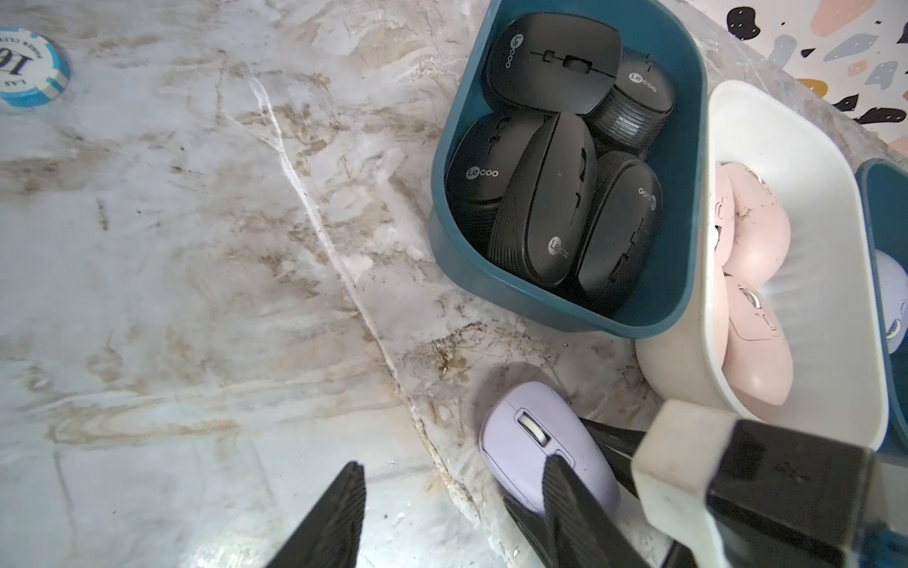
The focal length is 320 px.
TCP lateral offset to the pink mouse at (x=758, y=368): 8.9in right.
Hand cam up/down from the gripper axis for the teal bin at (x=654, y=32): Up.
measured fingertip distance to the black mouse at (x=544, y=209): 4.8in.
required lateral move for the teal bin at (x=654, y=32): Right.
